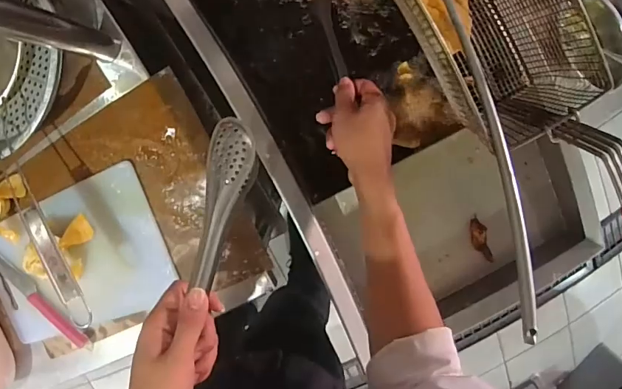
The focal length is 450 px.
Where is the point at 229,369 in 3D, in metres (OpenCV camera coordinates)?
(-0.093, 0.213, 0.519)

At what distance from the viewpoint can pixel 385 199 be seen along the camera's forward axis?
473 mm

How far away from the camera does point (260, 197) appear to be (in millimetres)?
905

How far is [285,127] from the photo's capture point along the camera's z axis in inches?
25.83

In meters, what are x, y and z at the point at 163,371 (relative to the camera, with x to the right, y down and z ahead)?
(-0.118, 0.148, 0.342)

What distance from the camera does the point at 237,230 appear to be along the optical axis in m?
0.55

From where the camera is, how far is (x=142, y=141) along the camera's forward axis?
0.53 m

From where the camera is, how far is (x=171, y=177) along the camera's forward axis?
0.54m

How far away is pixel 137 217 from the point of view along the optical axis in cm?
54.0

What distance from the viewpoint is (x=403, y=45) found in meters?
0.65

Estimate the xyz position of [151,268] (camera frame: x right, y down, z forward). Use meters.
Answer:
(-0.203, 0.094, 0.549)

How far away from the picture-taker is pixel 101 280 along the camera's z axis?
1.773ft
